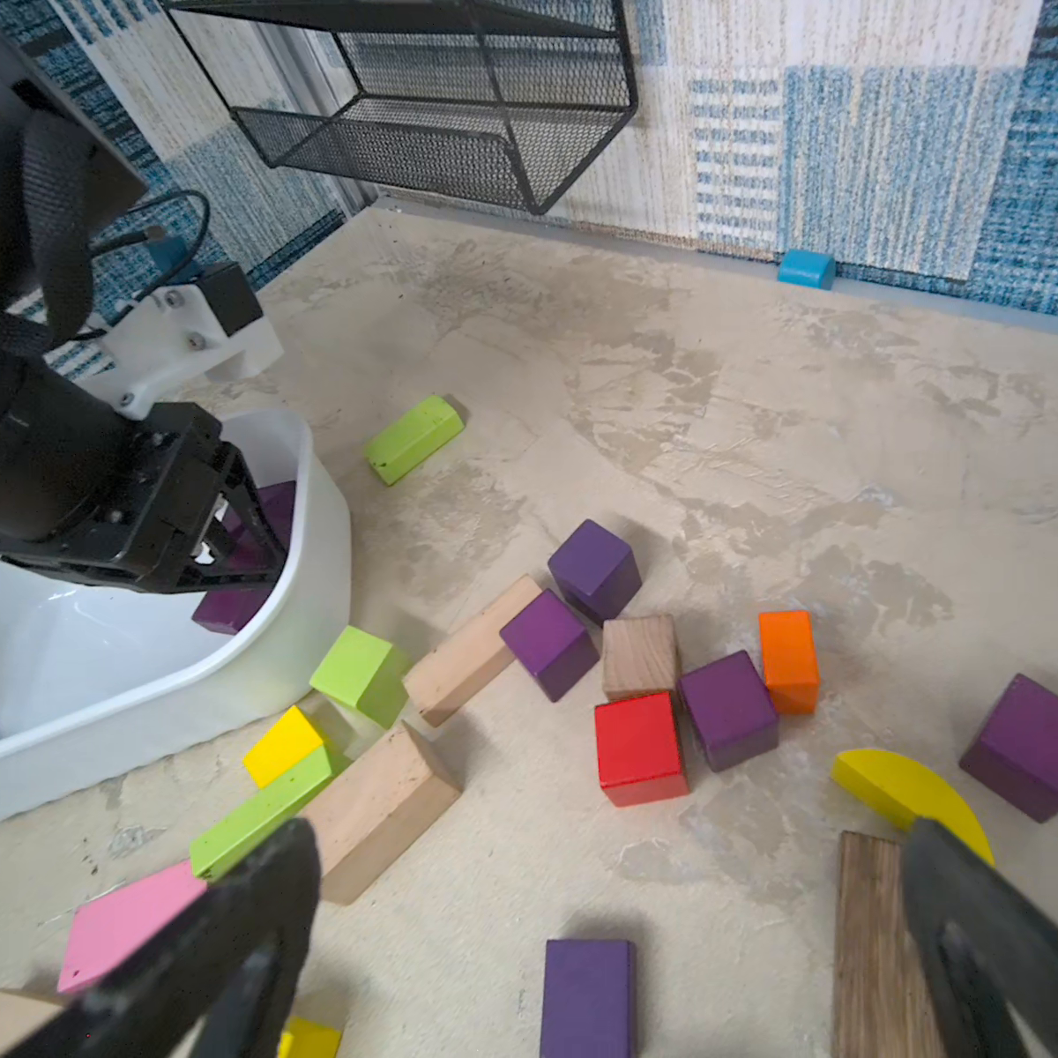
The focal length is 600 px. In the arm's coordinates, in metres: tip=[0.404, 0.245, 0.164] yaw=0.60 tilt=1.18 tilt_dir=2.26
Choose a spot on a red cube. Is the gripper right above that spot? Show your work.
Red cube: at (642, 773)
Spot straight below the gripper: (702, 974)
Offset right in the image ≈ -0.014 m
Offset up in the image ≈ 0.053 m
Image right, in the arm's axes = (cos(yaw), sin(yaw)) = (cos(0.60), sin(0.60)) = (0.825, 0.565)
Image up, in the arm's axes = (-sin(yaw), cos(yaw)) = (-0.565, 0.825)
Move = offset right × image right + offset up × image up = -0.014 × (0.825, 0.565) + 0.053 × (-0.565, 0.825) = (-0.041, 0.036) m
Target = tip + move = (0.404, 0.245) + (-0.041, 0.036) = (0.363, 0.281) m
Distance to move = √((-0.041)² + 0.036²) = 0.055 m
Lined up (within 0.02 m)? 0.055 ≥ 0.02, so no
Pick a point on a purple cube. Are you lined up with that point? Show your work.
Purple cube: at (1041, 740)
Spot straight below the gripper: (702, 974)
Offset right in the image ≈ 0.119 m
Offset up in the image ≈ 0.055 m
Image right, in the arm's axes = (cos(yaw), sin(yaw)) = (cos(0.60), sin(0.60)) = (0.825, 0.565)
Image up, in the arm's axes = (-sin(yaw), cos(yaw)) = (-0.565, 0.825)
Move = offset right × image right + offset up × image up = 0.119 × (0.825, 0.565) + 0.055 × (-0.565, 0.825) = (0.067, 0.113) m
Target = tip + move = (0.404, 0.245) + (0.067, 0.113) = (0.471, 0.358) m
Distance to move = √(0.067² + 0.113²) = 0.131 m
Lined up (within 0.02 m)? 0.131 ≥ 0.02, so no
